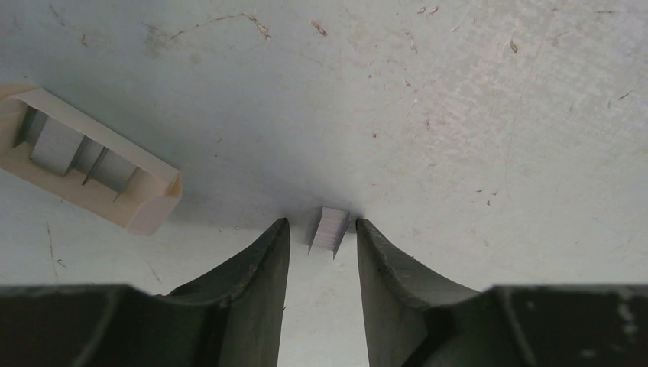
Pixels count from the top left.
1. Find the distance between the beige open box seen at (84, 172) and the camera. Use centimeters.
13.3 centimeters
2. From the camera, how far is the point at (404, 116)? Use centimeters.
11.9 centimeters
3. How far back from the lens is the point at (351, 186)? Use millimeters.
138 millimeters
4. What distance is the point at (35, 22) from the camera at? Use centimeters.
10.2 centimeters
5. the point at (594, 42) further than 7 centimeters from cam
yep
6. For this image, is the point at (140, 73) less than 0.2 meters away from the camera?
yep
